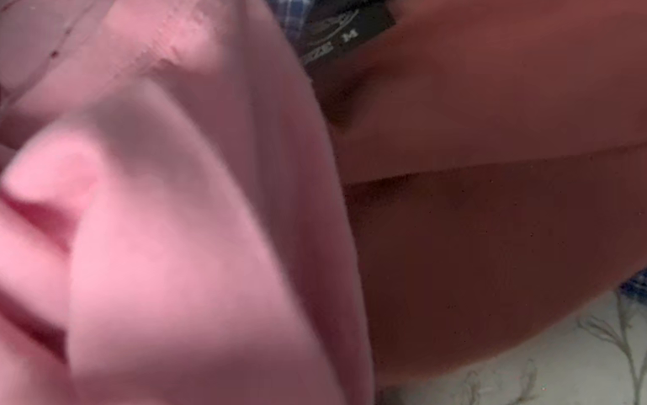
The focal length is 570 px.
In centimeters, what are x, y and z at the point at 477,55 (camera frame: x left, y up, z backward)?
(-4.2, 3.9, -16.4)

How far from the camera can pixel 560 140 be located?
0.159m

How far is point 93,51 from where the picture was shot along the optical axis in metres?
0.122

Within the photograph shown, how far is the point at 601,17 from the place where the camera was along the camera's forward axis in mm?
162

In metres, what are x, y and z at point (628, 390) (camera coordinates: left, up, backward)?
(-0.096, -0.056, -0.203)

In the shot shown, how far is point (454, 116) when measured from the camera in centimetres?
15.7

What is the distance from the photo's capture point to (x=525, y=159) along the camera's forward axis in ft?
0.514

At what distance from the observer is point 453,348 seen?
0.172 meters

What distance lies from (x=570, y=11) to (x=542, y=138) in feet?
0.114

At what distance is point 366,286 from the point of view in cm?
16.7

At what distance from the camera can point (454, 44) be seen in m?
0.165

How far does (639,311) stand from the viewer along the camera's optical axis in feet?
0.680

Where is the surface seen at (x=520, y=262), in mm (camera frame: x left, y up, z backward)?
(-53, -15, -168)

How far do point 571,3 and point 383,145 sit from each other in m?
0.064
